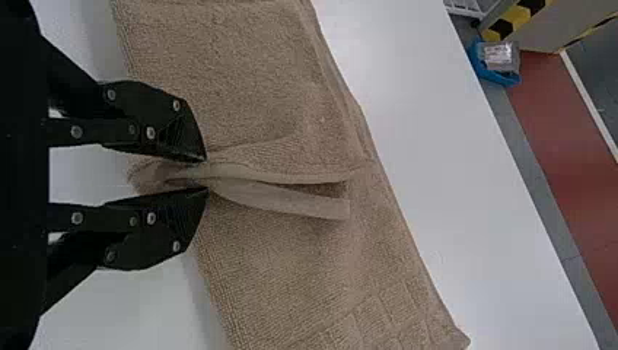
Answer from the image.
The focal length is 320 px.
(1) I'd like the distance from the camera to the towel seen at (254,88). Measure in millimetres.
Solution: 261 mm.
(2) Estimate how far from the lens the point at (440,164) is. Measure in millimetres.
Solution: 330 mm.
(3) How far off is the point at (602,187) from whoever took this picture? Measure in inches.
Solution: 75.8 in.
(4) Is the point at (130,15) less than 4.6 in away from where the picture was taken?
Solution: No.
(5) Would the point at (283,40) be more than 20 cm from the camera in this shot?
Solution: Yes.
